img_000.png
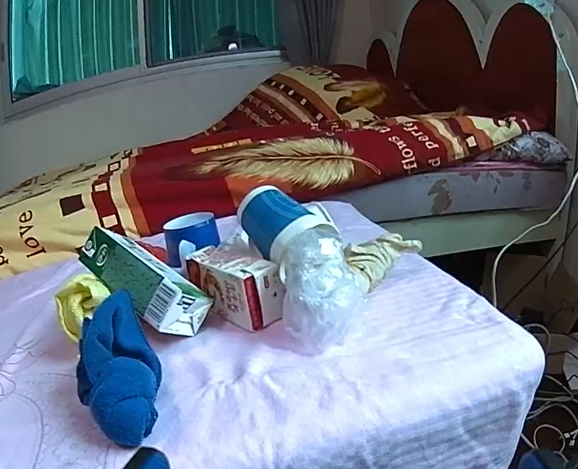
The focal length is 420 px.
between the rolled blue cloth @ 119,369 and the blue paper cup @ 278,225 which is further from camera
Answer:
The blue paper cup
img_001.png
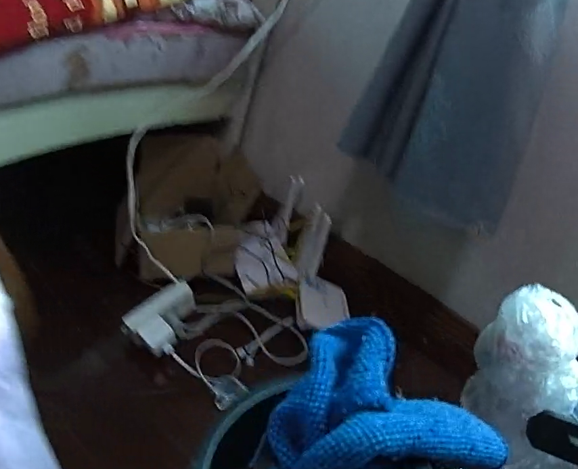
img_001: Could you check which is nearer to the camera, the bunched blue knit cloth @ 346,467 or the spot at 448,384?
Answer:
The bunched blue knit cloth @ 346,467
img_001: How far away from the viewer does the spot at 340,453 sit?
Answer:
0.080m
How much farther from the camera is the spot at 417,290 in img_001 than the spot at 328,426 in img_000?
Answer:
0.618m
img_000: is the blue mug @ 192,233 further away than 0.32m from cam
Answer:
Yes
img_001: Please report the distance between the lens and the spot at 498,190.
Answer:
0.543m
